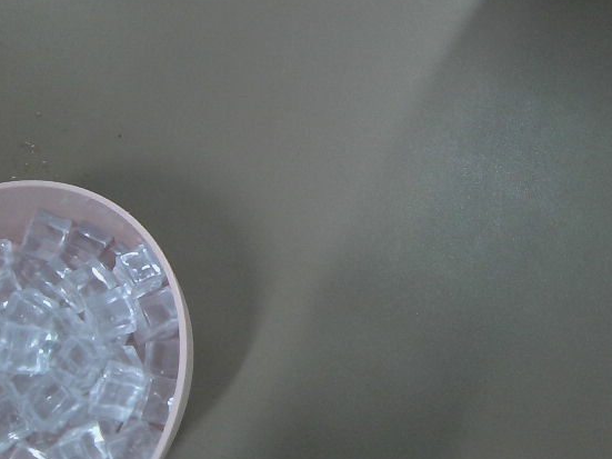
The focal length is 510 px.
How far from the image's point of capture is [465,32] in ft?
1.344

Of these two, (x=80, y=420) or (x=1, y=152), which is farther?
(x=1, y=152)

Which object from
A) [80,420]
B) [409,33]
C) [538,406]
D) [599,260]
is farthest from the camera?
[409,33]

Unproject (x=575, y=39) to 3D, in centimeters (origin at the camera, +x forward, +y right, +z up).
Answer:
(39.9, 21.5, 15.1)

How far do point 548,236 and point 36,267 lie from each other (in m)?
0.338

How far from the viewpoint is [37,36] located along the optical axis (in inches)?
17.66

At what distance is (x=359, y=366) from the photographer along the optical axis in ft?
1.122

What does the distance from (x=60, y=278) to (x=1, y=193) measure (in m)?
0.060

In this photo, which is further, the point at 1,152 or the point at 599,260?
the point at 1,152

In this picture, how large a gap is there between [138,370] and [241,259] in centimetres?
10.4

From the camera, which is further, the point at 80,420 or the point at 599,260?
the point at 599,260

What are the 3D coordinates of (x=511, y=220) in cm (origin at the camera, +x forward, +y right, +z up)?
(36.1, 14.6, 0.6)

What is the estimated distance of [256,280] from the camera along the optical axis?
1.200ft

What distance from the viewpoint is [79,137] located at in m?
0.414

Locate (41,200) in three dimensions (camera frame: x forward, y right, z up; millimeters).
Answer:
(308, -156, 17)

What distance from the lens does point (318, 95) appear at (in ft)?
1.330

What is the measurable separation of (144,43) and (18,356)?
0.271 metres

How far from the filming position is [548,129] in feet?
1.242

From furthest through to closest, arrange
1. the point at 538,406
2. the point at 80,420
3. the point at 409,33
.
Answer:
the point at 409,33 → the point at 538,406 → the point at 80,420

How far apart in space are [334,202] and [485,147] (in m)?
0.121

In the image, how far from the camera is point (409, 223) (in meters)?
0.367

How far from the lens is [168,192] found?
15.46 inches

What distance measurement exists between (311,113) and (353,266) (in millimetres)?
126
